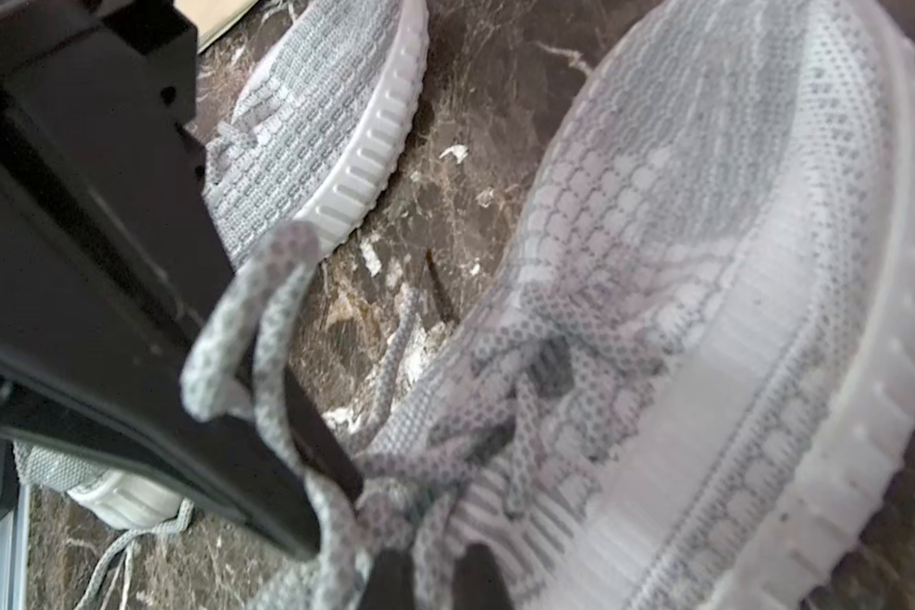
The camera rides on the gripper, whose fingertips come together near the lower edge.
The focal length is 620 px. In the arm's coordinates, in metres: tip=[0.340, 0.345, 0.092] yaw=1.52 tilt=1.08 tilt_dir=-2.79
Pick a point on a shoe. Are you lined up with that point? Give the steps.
Shoe: at (653, 426)
Where the gripper would land if lowered straight down: (621, 586)
Error right in the image ≈ 0.028 m
Error up in the image ≈ 0.024 m
Image right, in the arm's axes = (cos(yaw), sin(yaw)) = (cos(1.52), sin(1.52)) = (0.051, 0.999)
Image up, in the arm's axes = (-sin(yaw), cos(yaw)) = (-0.999, 0.051)
Move = error right · image right + error up · image up = 0.028 · (0.051, 0.999) + 0.024 · (-0.999, 0.051) = (-0.023, 0.029) m
Goal = tip + move = (0.340, 0.345) + (-0.023, 0.029) = (0.317, 0.374) m
Distance to move = √((-0.023)² + 0.029²) = 0.037 m
Lined up (within 0.02 m)? 0.037 ≥ 0.02, so no
